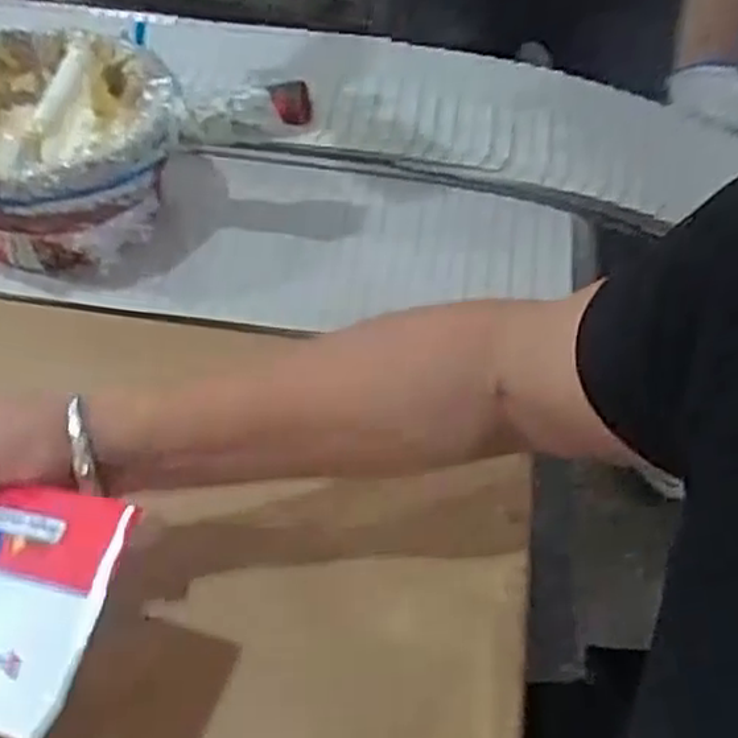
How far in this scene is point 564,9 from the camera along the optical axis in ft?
4.18

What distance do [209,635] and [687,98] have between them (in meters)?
0.71

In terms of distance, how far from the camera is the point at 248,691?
471 mm

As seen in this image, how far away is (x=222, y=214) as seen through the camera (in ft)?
2.34

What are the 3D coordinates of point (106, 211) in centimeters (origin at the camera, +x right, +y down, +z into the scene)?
(-18.6, -11.1, 63.8)

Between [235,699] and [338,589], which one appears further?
[338,589]

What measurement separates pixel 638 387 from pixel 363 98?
1.739 ft

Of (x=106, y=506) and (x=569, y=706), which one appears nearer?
(x=106, y=506)

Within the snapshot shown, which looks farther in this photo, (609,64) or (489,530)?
(609,64)

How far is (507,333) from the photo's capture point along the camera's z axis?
0.46m

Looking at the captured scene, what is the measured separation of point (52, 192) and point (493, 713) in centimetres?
43.0

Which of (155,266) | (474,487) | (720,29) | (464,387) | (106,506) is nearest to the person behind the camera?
(106,506)

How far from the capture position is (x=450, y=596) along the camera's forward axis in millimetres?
532

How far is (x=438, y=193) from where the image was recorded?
773 millimetres

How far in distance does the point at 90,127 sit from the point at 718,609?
613 mm

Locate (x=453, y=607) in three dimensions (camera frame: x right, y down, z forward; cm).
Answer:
(4.9, 13.9, 52.5)

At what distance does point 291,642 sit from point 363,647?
0.132ft

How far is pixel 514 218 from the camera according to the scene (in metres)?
0.77

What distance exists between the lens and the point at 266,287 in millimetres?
690

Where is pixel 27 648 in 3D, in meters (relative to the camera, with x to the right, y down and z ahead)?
(-0.147, 0.120, 0.381)

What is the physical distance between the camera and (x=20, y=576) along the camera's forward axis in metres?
0.40

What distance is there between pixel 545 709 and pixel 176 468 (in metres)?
0.30

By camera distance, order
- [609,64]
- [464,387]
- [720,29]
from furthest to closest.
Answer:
[609,64] > [720,29] > [464,387]
